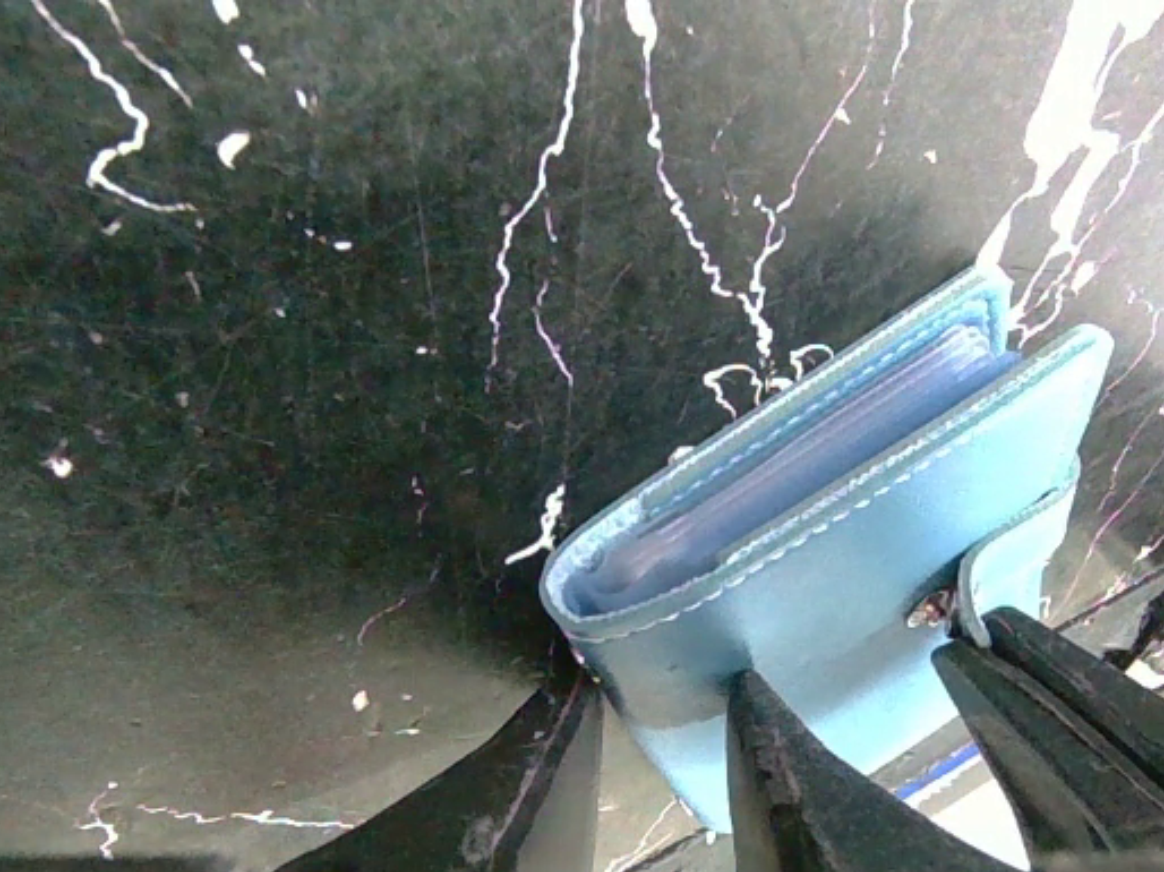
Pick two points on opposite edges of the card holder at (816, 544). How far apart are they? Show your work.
Actual size ≈ 7.7 cm
Edges: (624, 714), (1092, 408)
Size in the image = √((1092 − 624)² + (714 − 408)²) = 559 px
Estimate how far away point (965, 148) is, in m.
0.111
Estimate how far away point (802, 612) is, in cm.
13.5
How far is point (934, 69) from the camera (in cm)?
9.9
